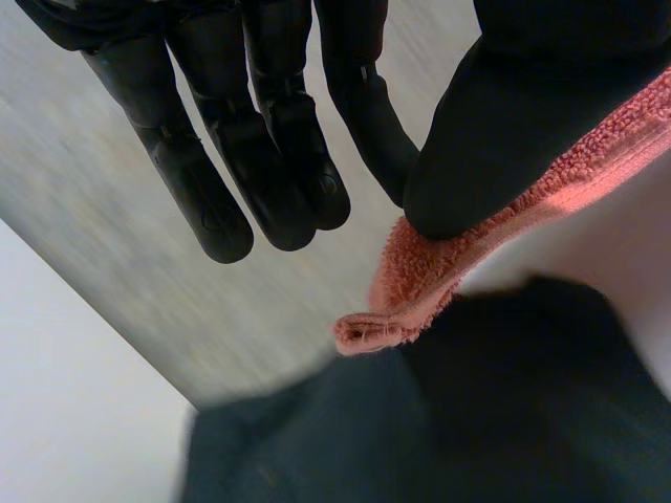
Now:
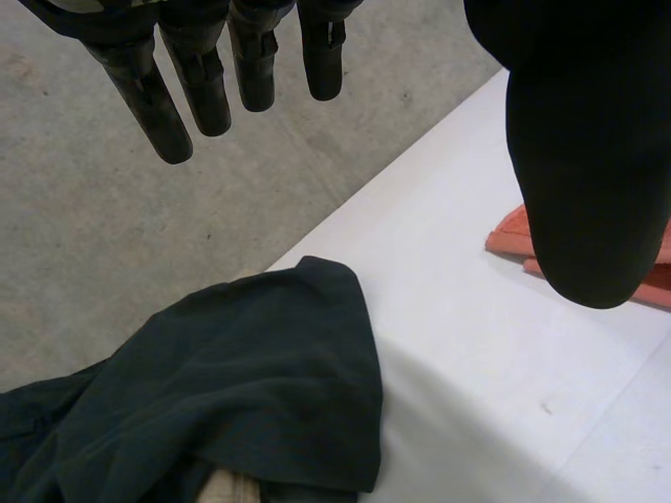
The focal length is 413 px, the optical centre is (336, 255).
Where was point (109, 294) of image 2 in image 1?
[288, 305]
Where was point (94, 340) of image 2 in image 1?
[274, 349]
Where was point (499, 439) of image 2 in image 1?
out of view
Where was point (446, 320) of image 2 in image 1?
out of view
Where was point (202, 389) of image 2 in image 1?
[463, 450]
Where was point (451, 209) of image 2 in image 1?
out of view
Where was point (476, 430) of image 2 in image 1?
out of view
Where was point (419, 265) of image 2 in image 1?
out of view
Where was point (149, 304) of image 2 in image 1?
[324, 315]
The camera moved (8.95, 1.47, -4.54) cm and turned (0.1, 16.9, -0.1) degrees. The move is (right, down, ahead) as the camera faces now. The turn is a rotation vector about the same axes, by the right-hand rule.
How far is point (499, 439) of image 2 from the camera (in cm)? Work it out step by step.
Same point in image 1: out of view, so can't triangulate
Estimated depth: about 20.9 cm
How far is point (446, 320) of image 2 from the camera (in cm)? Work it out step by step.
Same point in image 1: out of view, so can't triangulate
Estimated depth: about 30.5 cm
